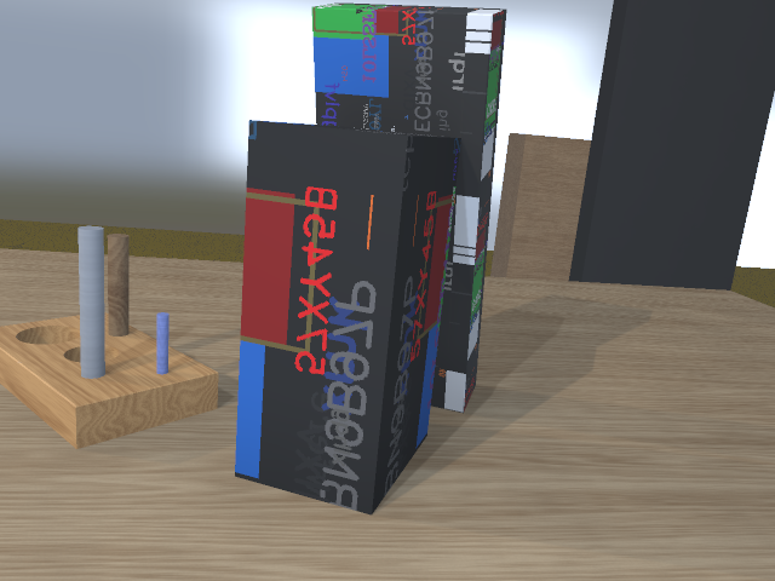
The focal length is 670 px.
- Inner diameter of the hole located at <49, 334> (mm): 29
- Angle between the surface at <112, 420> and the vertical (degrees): 0
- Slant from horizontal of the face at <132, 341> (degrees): 0
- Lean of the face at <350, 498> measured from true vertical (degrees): 0
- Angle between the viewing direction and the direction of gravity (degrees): 76
